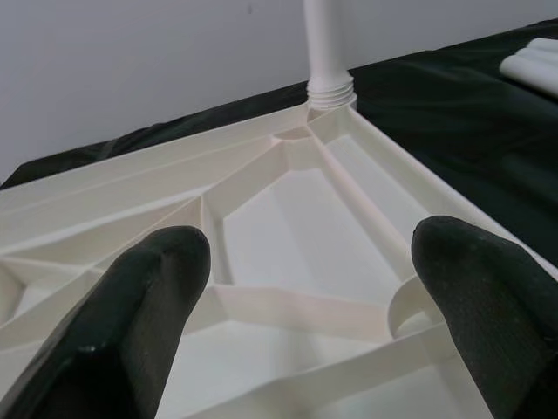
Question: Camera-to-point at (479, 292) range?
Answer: Estimated at 7.3 centimetres.

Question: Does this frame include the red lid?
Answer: nope

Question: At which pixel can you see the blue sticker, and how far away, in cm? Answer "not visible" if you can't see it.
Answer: not visible

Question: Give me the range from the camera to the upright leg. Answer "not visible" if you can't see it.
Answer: It's about 36.6 centimetres away.

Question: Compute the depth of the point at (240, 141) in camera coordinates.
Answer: Depth: 40.5 centimetres.

